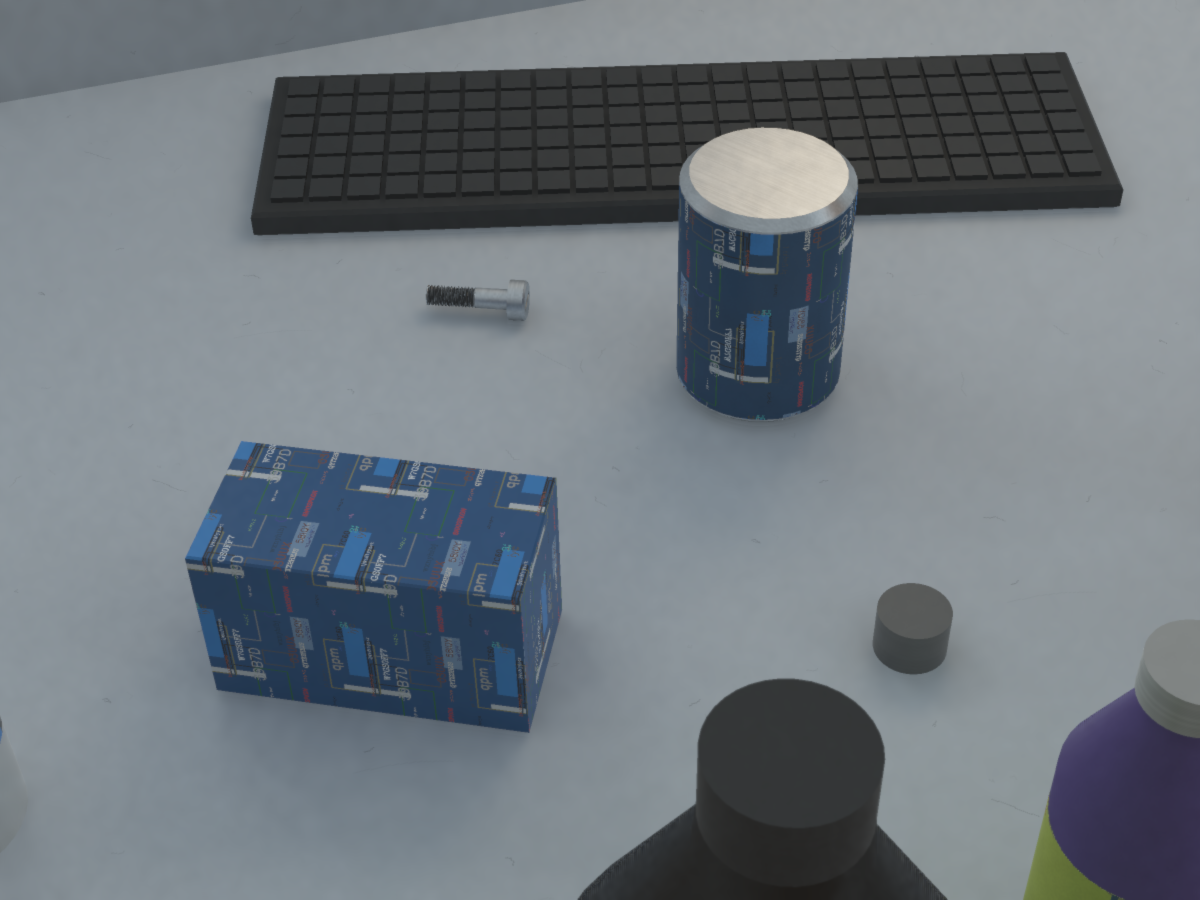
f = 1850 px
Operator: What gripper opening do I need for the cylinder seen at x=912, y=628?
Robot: about 1.1 in
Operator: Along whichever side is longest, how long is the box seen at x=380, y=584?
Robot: about 5.7 in
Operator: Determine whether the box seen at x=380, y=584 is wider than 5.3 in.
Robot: no
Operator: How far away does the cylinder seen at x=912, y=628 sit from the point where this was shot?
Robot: about 27.6 in
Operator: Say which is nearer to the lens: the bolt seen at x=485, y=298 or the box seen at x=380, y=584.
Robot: the box
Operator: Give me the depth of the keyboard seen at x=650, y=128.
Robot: about 37.8 in
